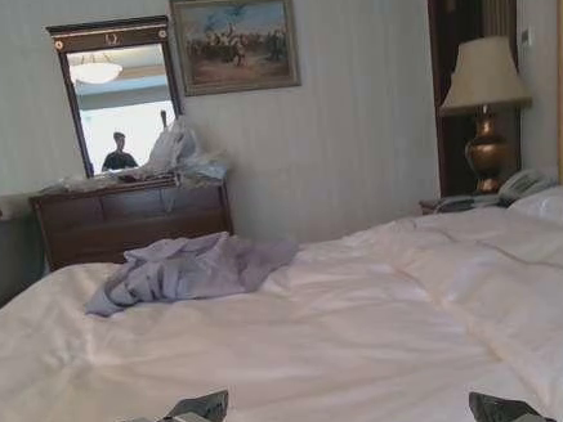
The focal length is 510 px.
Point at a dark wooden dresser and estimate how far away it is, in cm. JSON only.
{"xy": [88, 227], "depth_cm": 307.9}
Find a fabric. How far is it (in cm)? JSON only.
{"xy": [214, 265], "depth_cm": 127.4}
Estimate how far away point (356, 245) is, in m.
1.734
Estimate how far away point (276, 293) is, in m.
1.197
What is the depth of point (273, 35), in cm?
341.6
